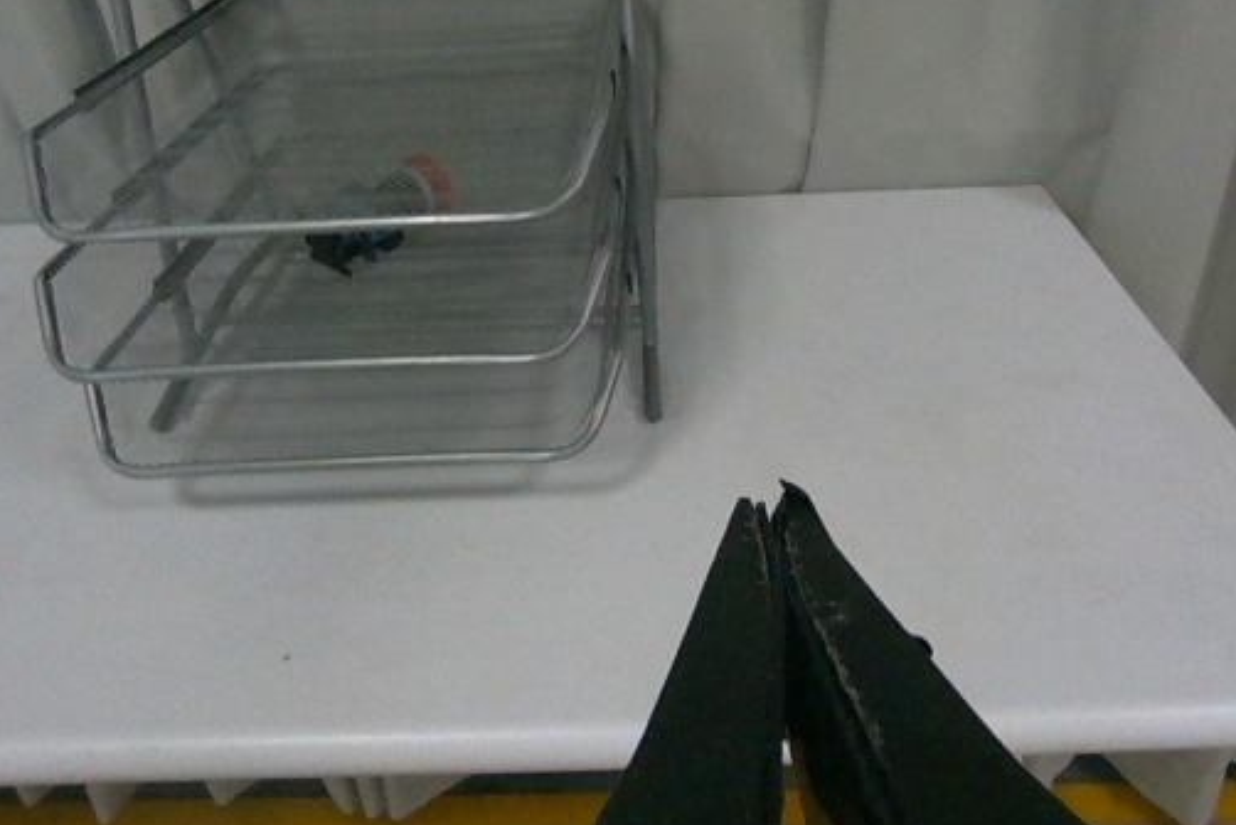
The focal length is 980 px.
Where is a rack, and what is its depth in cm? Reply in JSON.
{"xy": [230, 284], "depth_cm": 63.5}
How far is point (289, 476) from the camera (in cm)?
51.1
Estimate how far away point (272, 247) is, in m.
0.693
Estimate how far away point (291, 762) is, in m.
0.380
